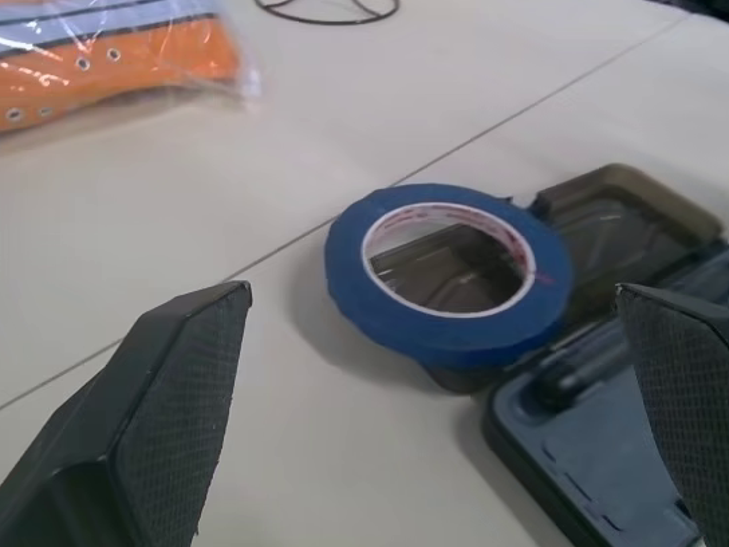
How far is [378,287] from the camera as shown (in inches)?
8.80

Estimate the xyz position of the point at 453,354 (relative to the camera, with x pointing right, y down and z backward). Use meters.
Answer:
(0.034, 0.031, -0.205)

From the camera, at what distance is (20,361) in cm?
22.0

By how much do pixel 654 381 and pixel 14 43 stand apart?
1.175 ft

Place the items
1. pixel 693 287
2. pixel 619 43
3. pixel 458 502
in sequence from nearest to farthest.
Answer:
pixel 458 502
pixel 693 287
pixel 619 43

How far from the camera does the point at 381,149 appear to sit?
1.135ft

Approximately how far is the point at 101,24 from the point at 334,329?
24.5cm

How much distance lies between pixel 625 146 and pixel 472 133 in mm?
109

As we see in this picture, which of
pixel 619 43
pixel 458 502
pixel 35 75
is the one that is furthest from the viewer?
pixel 619 43

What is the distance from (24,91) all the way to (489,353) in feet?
0.983

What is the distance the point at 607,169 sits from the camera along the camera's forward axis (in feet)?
1.071

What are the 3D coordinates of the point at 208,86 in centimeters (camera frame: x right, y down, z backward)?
(-11.0, -13.2, -37.3)

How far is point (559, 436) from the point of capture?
0.186 metres

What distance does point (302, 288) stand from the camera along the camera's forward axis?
25.3 cm

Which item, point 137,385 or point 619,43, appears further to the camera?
point 619,43

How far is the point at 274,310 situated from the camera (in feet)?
0.797

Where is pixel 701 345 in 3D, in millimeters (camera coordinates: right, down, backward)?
(48, 10, -74)

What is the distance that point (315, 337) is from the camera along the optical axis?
0.765 ft

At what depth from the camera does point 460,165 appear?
335mm

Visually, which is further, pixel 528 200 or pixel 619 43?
pixel 619 43

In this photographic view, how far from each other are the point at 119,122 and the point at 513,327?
0.963 feet
